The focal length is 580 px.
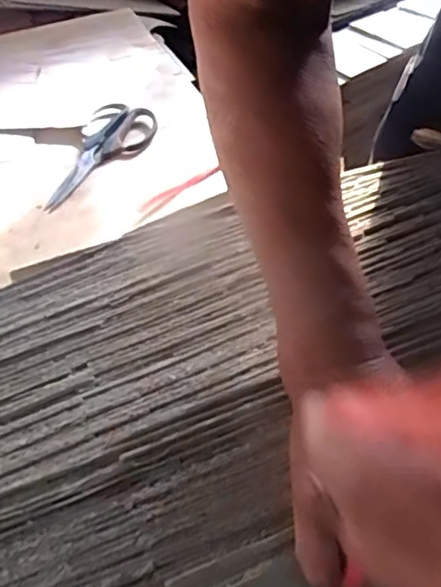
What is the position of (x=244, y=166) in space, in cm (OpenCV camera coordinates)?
(1.4, -6.9, 30.8)

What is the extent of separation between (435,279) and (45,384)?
10.39 inches

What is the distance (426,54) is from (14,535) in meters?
0.45

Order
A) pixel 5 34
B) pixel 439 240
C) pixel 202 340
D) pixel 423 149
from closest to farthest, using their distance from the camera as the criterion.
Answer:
pixel 202 340, pixel 439 240, pixel 423 149, pixel 5 34

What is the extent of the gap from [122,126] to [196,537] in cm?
52.3

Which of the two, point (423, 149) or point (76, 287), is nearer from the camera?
point (76, 287)

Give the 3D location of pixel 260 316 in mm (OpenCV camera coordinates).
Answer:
(27, 14, 383)

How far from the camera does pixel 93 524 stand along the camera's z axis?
0.31 m

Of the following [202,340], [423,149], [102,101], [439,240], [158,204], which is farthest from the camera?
[102,101]

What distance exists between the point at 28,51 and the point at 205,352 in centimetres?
61.9

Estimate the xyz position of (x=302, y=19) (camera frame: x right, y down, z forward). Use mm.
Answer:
(42, -139, 283)

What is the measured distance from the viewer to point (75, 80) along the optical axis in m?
0.77

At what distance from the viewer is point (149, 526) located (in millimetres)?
304

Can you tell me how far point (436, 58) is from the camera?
1.500 ft

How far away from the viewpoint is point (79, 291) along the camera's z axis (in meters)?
0.40

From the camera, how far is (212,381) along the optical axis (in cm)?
35.3

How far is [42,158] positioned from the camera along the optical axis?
2.237 feet

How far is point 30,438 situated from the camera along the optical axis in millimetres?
335

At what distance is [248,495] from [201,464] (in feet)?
0.10

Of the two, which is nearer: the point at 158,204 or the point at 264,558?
the point at 264,558

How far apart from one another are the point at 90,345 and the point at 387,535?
255 mm

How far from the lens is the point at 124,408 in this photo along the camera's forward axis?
0.34 meters

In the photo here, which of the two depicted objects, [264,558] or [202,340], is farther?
[202,340]
